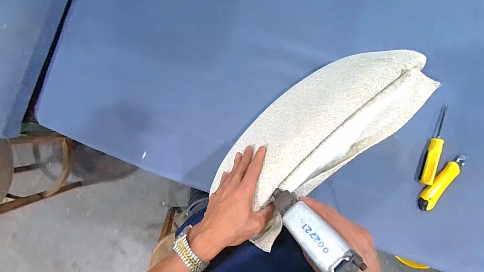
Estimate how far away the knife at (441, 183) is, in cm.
52.3
